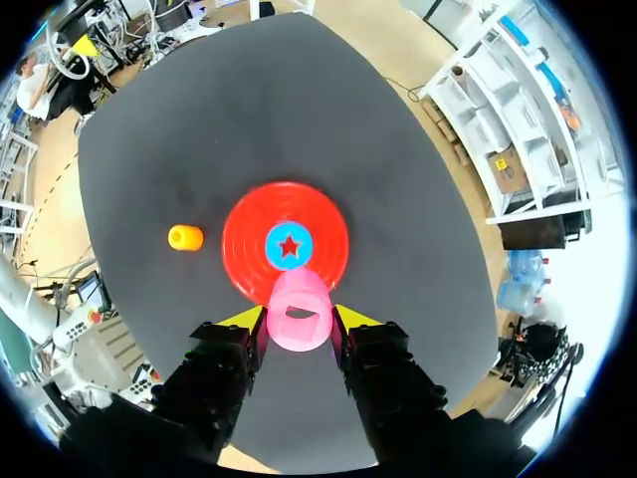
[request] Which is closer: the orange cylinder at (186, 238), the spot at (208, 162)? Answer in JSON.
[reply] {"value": "orange cylinder at (186, 238)"}
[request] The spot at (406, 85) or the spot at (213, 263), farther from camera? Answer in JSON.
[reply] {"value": "spot at (406, 85)"}
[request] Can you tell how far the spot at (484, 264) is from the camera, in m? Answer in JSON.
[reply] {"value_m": 0.33}
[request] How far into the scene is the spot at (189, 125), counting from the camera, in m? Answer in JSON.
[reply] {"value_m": 0.28}
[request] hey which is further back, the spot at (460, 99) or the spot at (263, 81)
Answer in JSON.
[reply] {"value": "spot at (460, 99)"}
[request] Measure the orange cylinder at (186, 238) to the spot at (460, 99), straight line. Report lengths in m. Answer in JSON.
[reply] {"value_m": 1.56}
